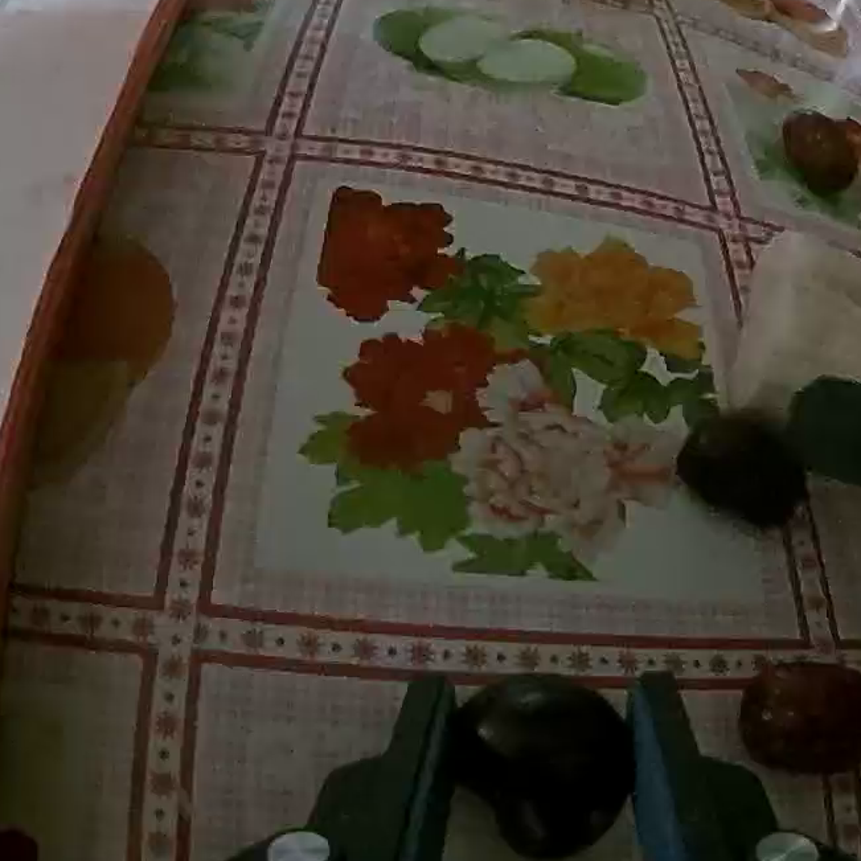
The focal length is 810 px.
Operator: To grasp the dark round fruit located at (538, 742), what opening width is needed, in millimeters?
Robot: Around 23 millimeters across.
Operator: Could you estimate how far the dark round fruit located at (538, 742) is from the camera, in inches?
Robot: 4.2 inches or so.
